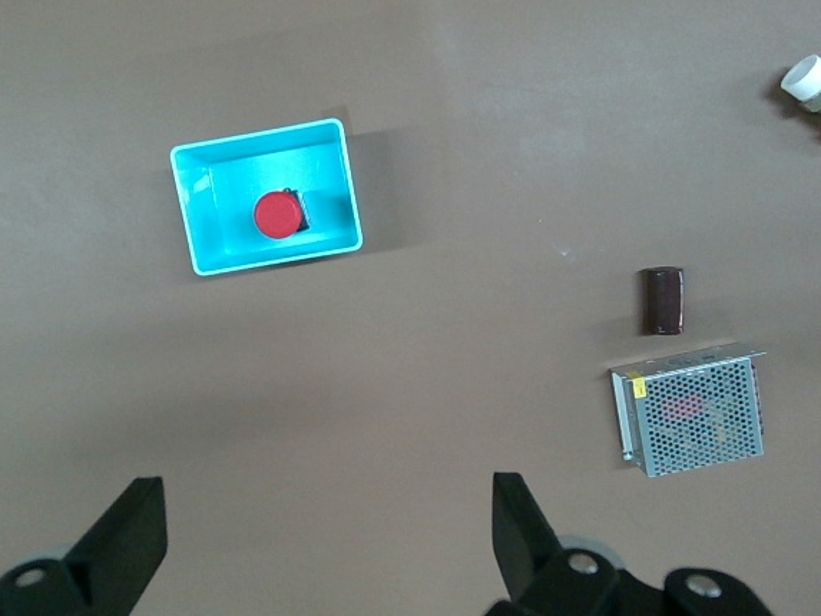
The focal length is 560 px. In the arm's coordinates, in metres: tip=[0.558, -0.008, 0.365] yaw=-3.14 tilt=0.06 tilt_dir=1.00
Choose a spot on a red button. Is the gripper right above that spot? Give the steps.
Red button: at (278, 211)
Going straight down, the gripper lands at: (369, 289)
Error right in the image ≈ -0.070 m
Error up in the image ≈ 0.077 m
Image right, in the arm's axes = (cos(yaw), sin(yaw)) = (cos(-3.14), sin(-3.14)) = (-1.000, -0.002)
Image up, in the arm's axes = (-sin(yaw), cos(yaw)) = (0.002, -1.000)
Move = error right · image right + error up · image up = -0.070 · (-1.000, -0.002) + 0.077 · (0.002, -1.000) = (0.070, -0.077) m
Target = tip + move = (0.558, -0.008) + (0.070, -0.077) = (0.628, -0.085) m
Length of the move = √(0.070² + (-0.077)²) = 0.104 m
Lined up (within 0.02 m)? 0.104 ≥ 0.02, so no
